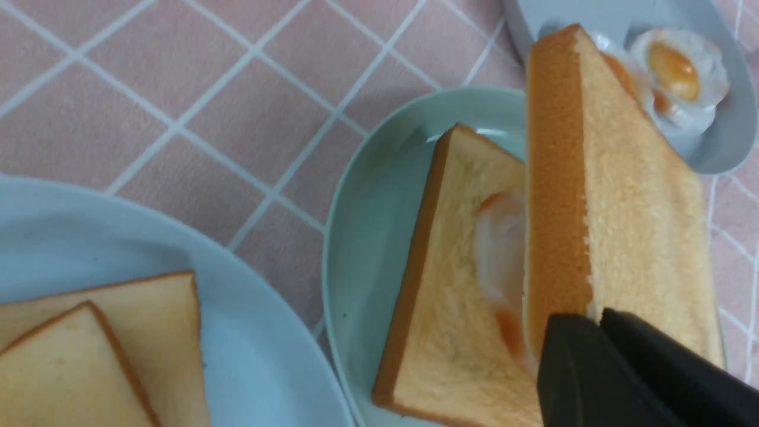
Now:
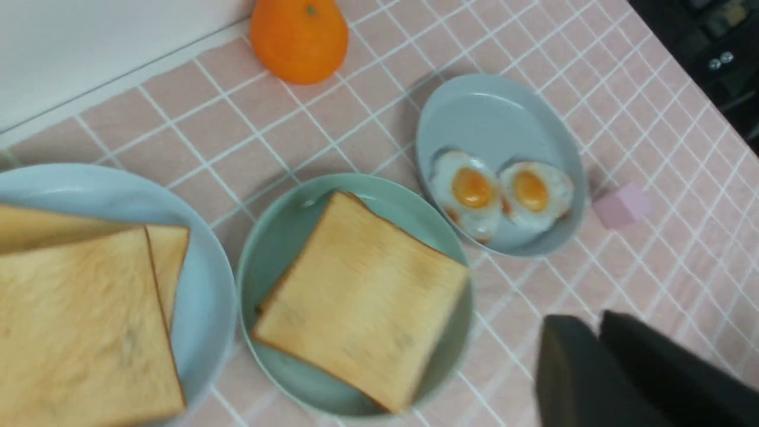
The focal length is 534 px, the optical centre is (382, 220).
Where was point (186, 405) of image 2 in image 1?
out of view
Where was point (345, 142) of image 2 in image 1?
[404, 42]
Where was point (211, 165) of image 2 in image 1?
[186, 125]
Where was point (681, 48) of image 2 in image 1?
out of view
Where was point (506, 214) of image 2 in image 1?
[662, 113]
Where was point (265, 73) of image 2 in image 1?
out of view
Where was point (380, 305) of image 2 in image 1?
hidden
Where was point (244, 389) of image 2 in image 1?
out of view
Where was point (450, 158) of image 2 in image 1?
hidden
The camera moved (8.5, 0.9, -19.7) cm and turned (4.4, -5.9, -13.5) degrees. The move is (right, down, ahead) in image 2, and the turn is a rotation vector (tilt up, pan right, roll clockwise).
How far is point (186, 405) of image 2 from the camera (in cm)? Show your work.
In image 1: out of view, so can't triangulate
Estimated depth ≈ 31.0 cm
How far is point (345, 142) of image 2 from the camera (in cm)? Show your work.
In image 1: (404, 42)
Lens distortion: small
Corrected for the turn = (404, 42) rotated by (-4.4, 5.9, 13.5) degrees = (494, 100)
Parallax in x = 494 - 345 = 149 px
Pixels from centre = 494 - 382 = 112 px
Depth = (focal length * move right - pixels from centre * move ahead) / parallax = (534 * 8.5 - 112 * (-19.7)) / 149 = (4539 - (-2206.4)) / 149 = 6745.4 / 149 = 45.3 cm
